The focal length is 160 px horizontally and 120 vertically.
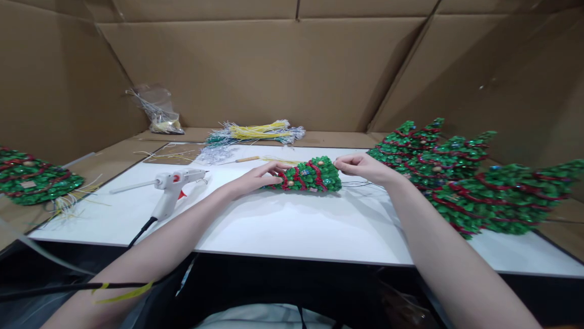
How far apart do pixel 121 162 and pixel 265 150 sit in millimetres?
425

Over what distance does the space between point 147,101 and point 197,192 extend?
22.84 inches

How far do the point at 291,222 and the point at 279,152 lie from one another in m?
0.294

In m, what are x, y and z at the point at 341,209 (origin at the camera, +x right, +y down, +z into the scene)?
(0.093, 0.117, 0.344)

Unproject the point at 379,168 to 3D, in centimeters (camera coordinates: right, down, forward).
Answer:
(14.9, 0.9, 30.9)

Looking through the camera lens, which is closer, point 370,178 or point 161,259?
point 161,259

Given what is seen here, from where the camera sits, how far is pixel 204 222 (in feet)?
0.792

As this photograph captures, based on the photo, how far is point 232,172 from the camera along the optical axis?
0.409m

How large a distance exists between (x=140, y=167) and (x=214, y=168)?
212mm

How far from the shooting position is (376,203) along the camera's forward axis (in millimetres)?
372

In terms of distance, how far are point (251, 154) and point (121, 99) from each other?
559 mm

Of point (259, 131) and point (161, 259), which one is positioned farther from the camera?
point (259, 131)

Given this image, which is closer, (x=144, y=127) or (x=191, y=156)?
(x=191, y=156)

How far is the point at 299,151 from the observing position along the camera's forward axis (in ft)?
1.763

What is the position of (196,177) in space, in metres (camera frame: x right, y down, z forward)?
(-0.202, 0.036, 0.309)

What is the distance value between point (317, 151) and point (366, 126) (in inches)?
11.78

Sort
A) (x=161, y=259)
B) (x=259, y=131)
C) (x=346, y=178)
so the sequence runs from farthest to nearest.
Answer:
(x=259, y=131) > (x=346, y=178) > (x=161, y=259)

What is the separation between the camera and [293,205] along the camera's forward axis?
0.336 metres

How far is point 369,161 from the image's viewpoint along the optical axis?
320 mm

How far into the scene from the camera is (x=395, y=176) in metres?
0.300

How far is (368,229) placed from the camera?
312mm

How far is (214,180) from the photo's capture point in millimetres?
371

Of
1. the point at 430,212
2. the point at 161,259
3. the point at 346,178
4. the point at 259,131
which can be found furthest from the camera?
the point at 259,131
